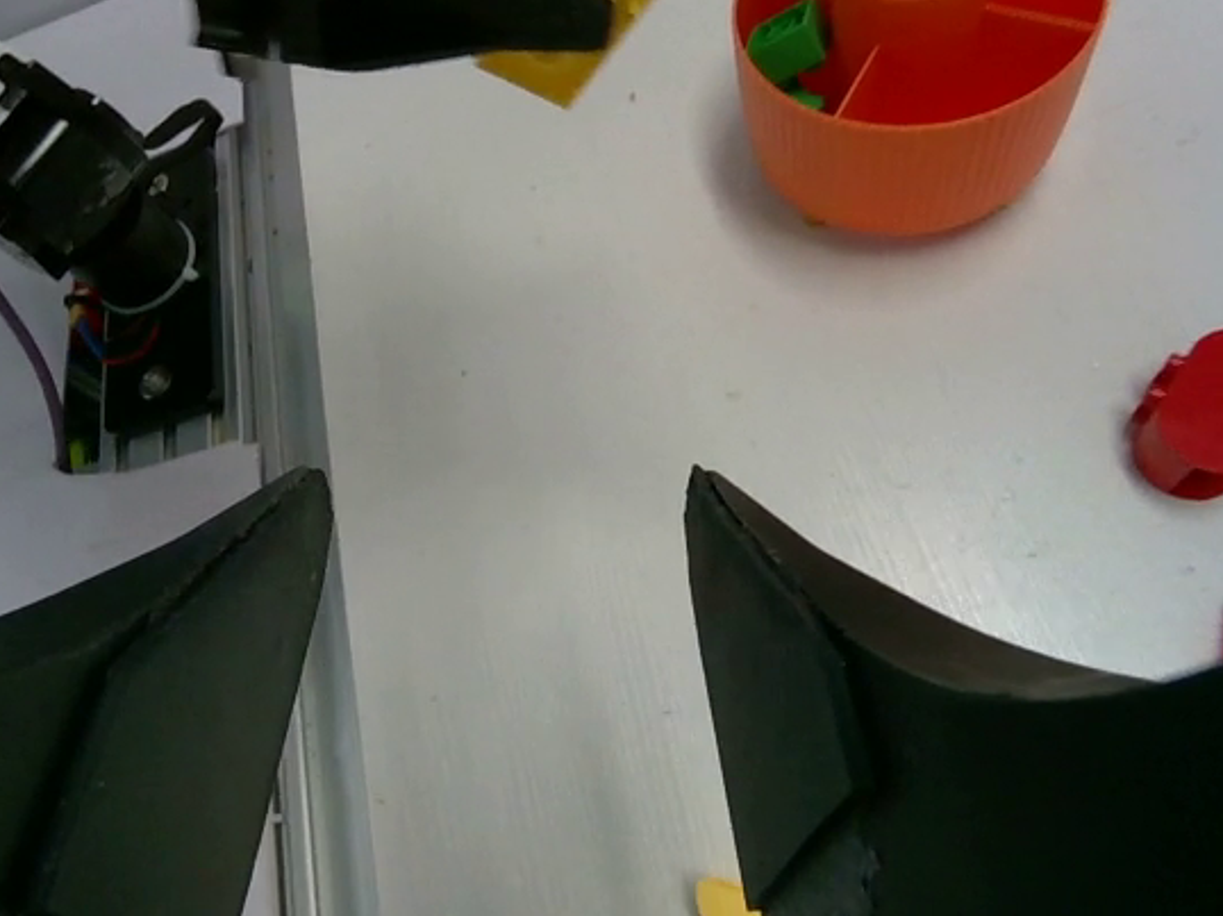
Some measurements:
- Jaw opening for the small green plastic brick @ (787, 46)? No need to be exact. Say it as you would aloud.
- Three centimetres.
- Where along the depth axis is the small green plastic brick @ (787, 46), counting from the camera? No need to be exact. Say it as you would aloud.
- Thirty-nine centimetres.
